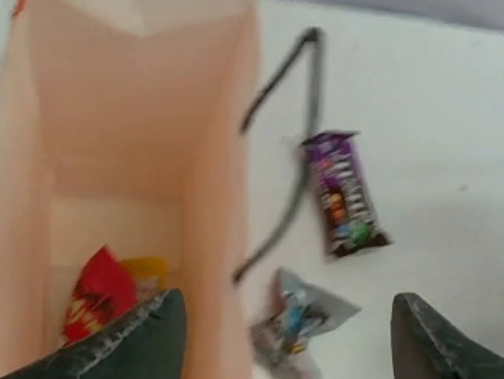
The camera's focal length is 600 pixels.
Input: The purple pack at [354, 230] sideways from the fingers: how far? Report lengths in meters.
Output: 0.048 m to the right.
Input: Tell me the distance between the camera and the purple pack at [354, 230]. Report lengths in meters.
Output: 0.571 m.
